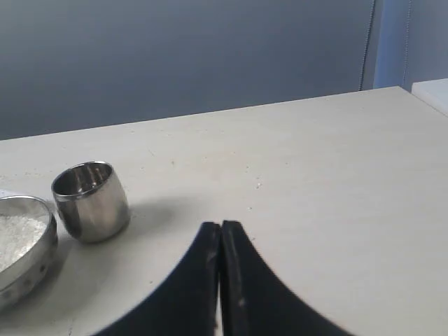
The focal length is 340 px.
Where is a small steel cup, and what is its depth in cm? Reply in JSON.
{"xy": [92, 201], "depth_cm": 36.8}
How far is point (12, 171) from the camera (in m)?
0.578
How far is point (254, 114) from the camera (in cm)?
65.3
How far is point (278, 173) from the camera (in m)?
0.475
